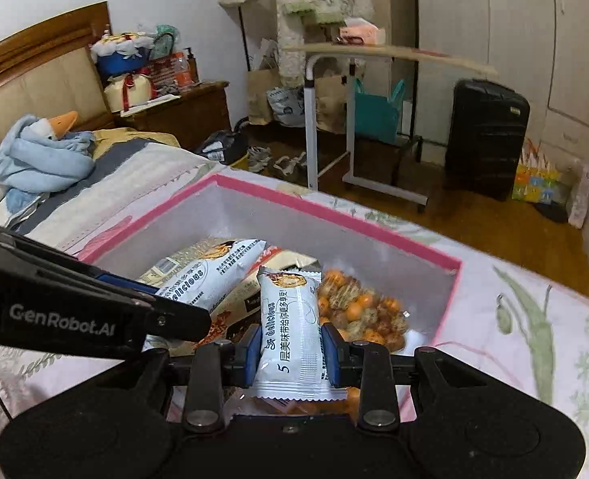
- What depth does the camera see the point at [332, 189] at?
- 1308 millimeters from the camera.
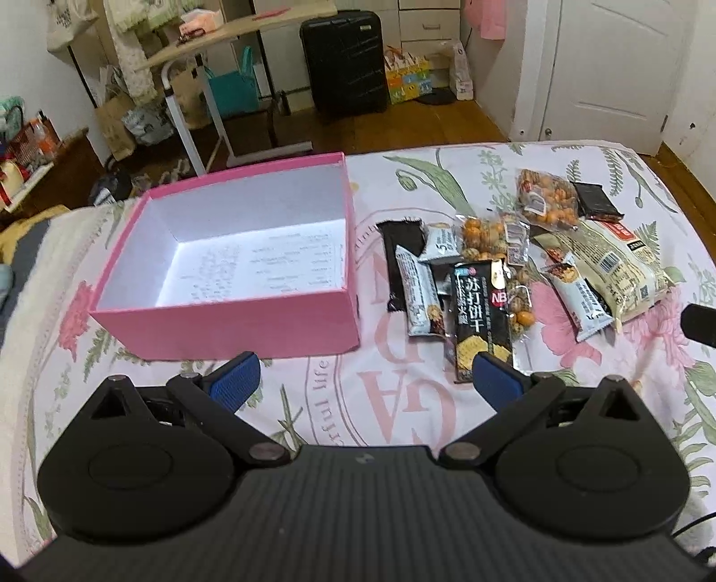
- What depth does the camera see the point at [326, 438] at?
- 284 millimeters from the camera.
